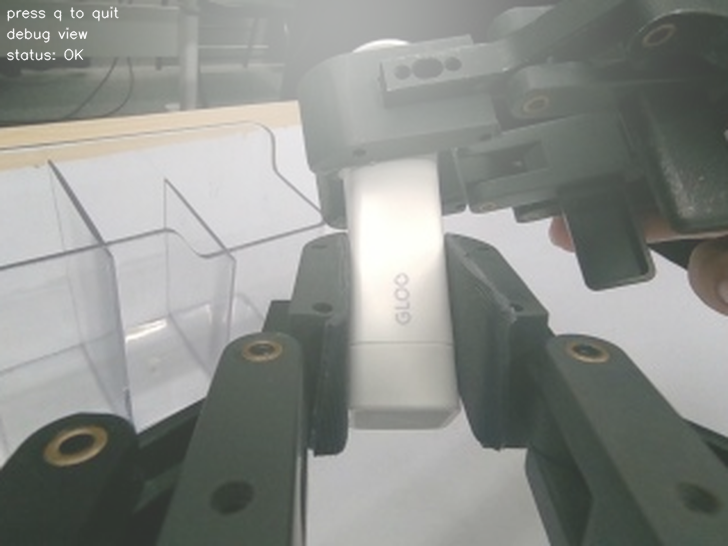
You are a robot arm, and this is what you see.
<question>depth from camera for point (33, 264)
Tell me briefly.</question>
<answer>About 5.0 inches.</answer>
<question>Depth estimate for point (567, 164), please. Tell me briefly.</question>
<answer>5.5 inches or so.</answer>
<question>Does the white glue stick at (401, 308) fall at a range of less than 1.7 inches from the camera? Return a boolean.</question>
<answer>false</answer>
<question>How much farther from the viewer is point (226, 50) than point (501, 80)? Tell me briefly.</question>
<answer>Estimated 80.3 inches.</answer>
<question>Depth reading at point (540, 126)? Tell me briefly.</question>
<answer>I'd say 5.7 inches.</answer>
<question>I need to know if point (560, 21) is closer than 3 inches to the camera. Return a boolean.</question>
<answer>false</answer>
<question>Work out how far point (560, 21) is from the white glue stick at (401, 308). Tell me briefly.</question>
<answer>It comes to 2.4 inches.</answer>
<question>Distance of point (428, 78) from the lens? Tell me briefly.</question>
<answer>Approximately 4.0 inches.</answer>
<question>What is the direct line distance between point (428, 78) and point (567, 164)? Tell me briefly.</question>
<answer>Roughly 2.4 inches in a straight line.</answer>
